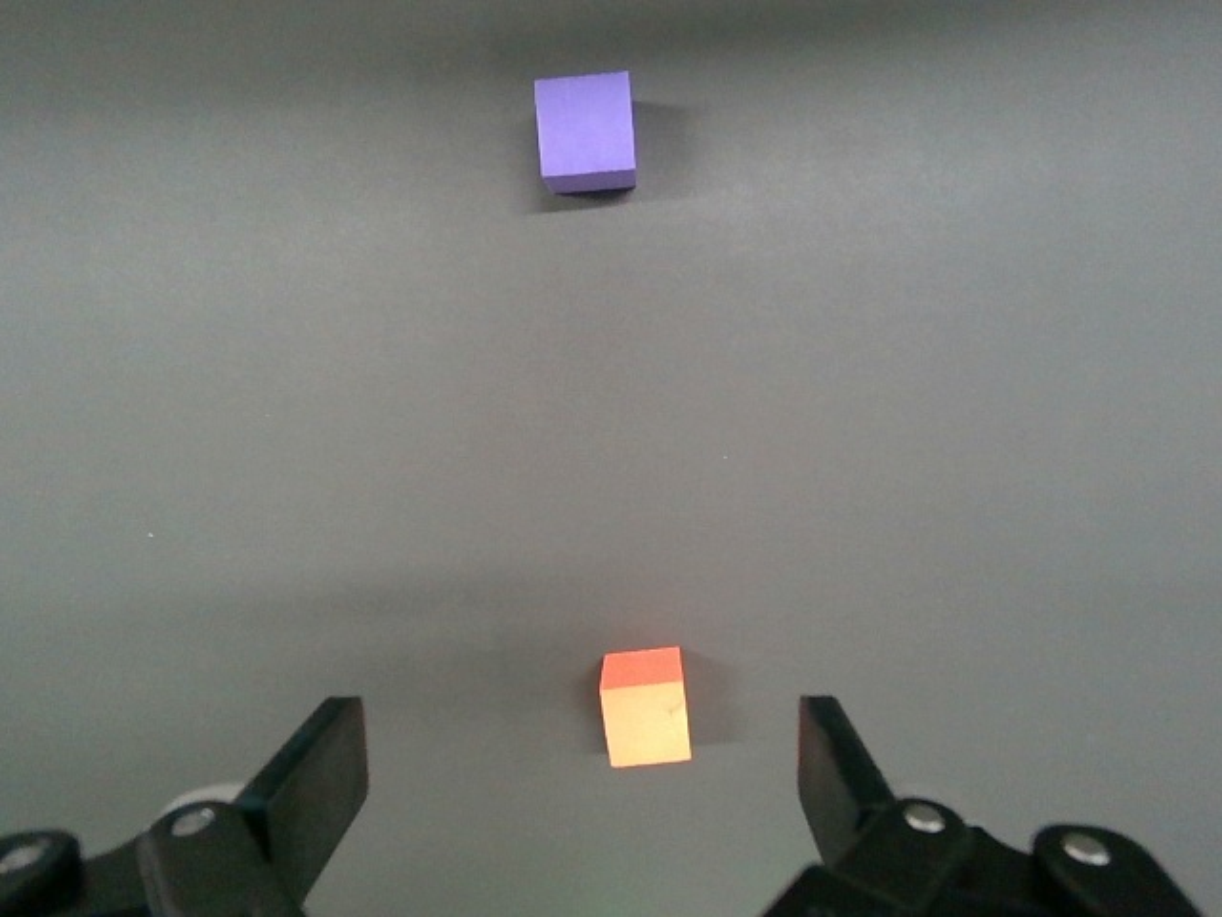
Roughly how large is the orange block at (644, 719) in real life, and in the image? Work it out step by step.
Real size ≈ 8.6 cm
Opposite edges: (637, 649), (650, 765)
Size in pixels = √((650 − 637)² + (765 − 649)²) = 117 px
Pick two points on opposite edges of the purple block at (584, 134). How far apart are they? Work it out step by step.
Real size ≈ 6.3 cm
Opposite edges: (538, 138), (635, 130)
Size in pixels = √((635 − 538)² + (138 − 130)²) = 97 px
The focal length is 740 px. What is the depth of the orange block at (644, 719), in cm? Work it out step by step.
Depth = focal length × real size / size in pixels = 740 × 8.6 / 117 = 54.4 cm
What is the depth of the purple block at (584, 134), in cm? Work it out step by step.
Depth = focal length × real size / size in pixels = 740 × 6.3 / 97 = 48.1 cm
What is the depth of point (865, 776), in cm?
11.8
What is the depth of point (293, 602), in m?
0.599
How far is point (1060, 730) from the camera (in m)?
0.593
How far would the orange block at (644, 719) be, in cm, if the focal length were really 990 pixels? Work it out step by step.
Depth = focal length × real size / size in pixels = 990 × 8.6 / 117 = 72.8 cm
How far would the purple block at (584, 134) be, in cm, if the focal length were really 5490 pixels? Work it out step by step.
Depth = focal length × real size / size in pixels = 5490 × 6.3 / 97 = 356.6 cm
